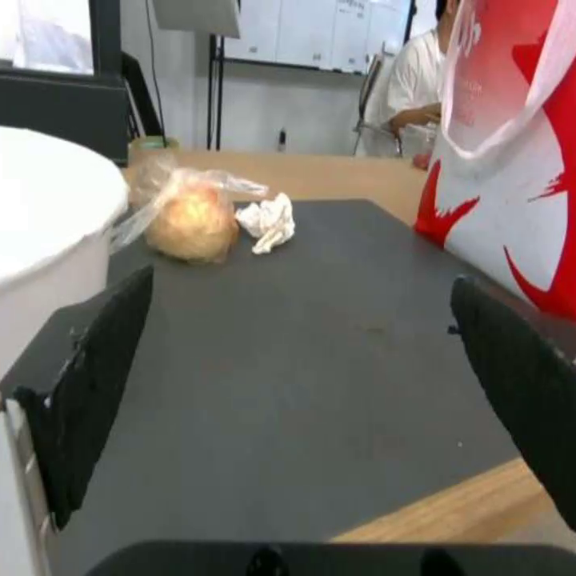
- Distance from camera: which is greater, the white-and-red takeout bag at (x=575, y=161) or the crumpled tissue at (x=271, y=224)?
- The crumpled tissue, it's more distant.
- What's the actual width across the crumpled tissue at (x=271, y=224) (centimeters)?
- Somewhere near 5.3 cm.
